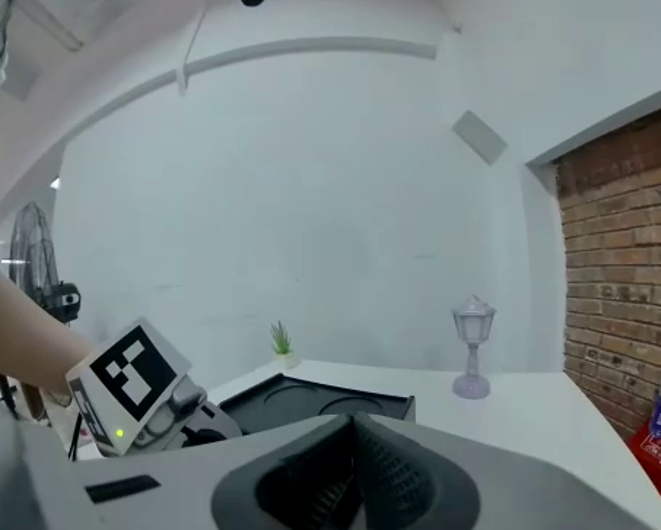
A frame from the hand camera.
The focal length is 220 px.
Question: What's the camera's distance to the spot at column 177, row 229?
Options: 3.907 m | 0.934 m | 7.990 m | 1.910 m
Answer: 0.934 m

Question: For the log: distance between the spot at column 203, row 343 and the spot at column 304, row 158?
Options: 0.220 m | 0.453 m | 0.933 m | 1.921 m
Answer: 0.933 m

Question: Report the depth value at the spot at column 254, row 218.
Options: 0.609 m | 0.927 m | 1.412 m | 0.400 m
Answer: 0.927 m

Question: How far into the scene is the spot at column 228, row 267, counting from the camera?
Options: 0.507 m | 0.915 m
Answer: 0.915 m

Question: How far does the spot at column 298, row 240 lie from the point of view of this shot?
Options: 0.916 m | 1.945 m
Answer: 0.916 m

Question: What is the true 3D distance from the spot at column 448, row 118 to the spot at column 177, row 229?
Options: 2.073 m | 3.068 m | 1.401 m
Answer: 1.401 m

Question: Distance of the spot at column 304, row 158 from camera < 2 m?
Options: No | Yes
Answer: Yes

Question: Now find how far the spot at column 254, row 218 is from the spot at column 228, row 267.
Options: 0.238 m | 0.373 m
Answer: 0.238 m

